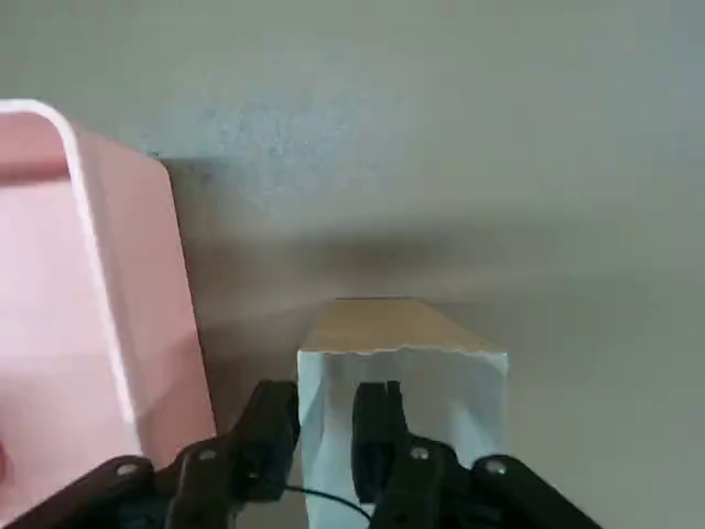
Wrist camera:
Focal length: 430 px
Give an estimate of the distance between the spot at pixel (36, 182) and the spot at pixel (631, 61). Answer in millimetres. Format: JSON
Answer:
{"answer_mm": 338}
What depth does the camera see the spot at pixel (488, 186) at? Answer in millimetres. Format: JSON
Answer:
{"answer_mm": 246}
What's the camera's distance to the spot at pixel (2, 209)? Answer in millimetres. Format: JSON
Answer:
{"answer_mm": 235}
